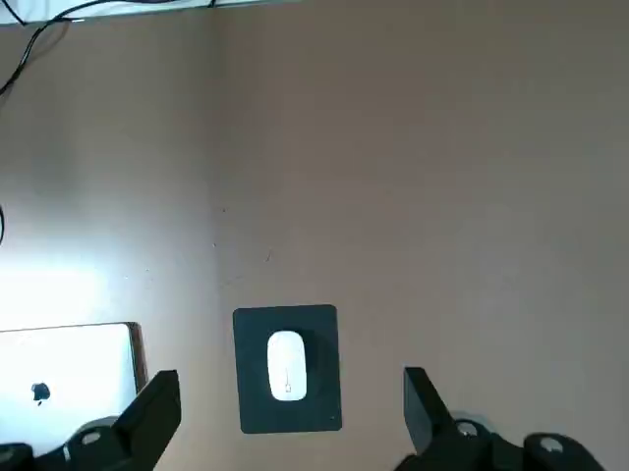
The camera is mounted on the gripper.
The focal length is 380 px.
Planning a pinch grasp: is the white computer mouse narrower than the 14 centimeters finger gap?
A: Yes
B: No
A: Yes
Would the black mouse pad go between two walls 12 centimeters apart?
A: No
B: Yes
A: No
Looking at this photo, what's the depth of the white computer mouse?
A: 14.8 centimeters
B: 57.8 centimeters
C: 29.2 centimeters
B: 57.8 centimeters
